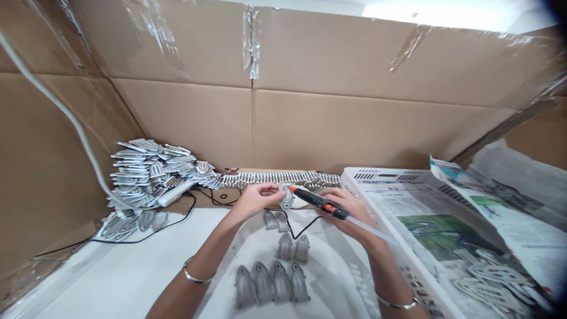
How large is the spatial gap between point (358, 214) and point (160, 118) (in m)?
0.590

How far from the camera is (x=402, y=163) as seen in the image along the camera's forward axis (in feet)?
1.950

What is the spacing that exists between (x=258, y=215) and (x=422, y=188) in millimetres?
671

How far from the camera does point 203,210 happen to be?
0.453m

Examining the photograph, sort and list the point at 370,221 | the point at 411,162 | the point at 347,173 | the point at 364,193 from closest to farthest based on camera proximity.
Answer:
the point at 370,221 → the point at 364,193 → the point at 347,173 → the point at 411,162

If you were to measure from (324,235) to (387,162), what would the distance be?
1.522ft

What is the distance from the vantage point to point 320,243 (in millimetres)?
389

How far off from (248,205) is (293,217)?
0.274m

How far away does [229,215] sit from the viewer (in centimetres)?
24.4

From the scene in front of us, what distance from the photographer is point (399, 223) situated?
0.407m

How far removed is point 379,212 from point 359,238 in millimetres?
170

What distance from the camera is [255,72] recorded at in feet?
1.111

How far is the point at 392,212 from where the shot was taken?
17.39 inches

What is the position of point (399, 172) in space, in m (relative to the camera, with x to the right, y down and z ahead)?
(0.493, 0.071, 0.560)

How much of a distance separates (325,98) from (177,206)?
2.103 feet

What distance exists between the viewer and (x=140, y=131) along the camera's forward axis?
435mm

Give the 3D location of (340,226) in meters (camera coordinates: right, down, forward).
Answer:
(0.108, 0.155, 0.238)

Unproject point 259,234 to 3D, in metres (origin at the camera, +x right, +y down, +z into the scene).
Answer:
(-0.052, 0.289, 0.401)

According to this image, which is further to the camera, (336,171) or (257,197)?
(336,171)

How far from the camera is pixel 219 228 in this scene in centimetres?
23.7

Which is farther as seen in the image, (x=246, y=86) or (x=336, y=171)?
(x=336, y=171)

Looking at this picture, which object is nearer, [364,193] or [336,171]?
[364,193]

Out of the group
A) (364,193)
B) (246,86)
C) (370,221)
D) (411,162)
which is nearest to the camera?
(370,221)
